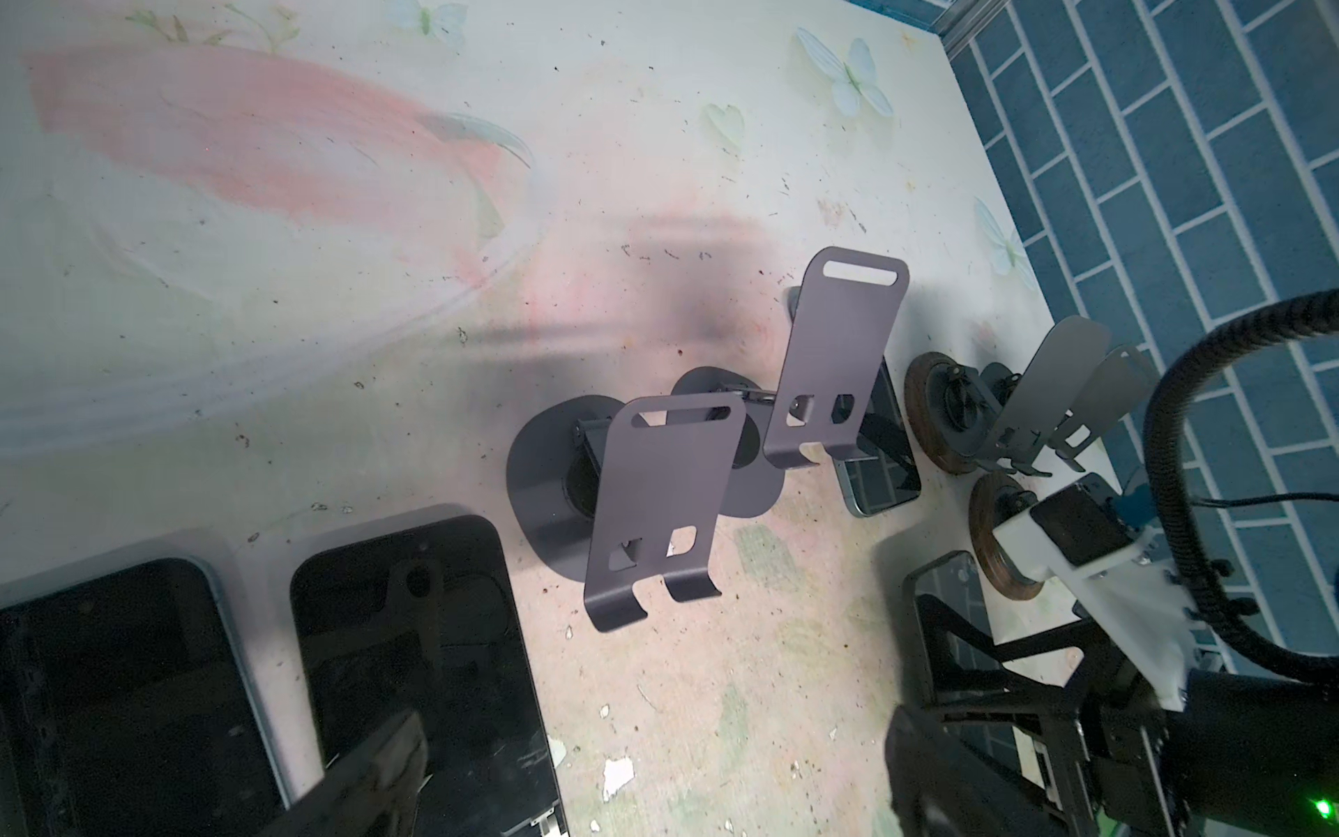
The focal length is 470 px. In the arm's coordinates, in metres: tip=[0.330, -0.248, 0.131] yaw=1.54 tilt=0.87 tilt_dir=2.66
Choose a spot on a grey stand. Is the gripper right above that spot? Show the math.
Grey stand: at (667, 466)
Going straight down, the gripper lands at: (517, 671)
Offset right in the image ≈ 0.033 m
Offset up in the image ≈ 0.067 m
Image right, in the arm's axes = (cos(yaw), sin(yaw)) = (cos(1.54), sin(1.54)) = (0.031, 1.000)
Image up, in the arm's axes = (-sin(yaw), cos(yaw)) = (-1.000, 0.031)
Move = offset right × image right + offset up × image up = 0.033 × (0.031, 1.000) + 0.067 × (-1.000, 0.031) = (-0.066, 0.035) m
New position = tip + move = (0.330, -0.248) + (-0.066, 0.035) = (0.264, -0.213) m
Distance to move = √((-0.066)² + 0.035²) = 0.075 m
Lined up (within 0.02 m)? 0.075 ≥ 0.02, so no
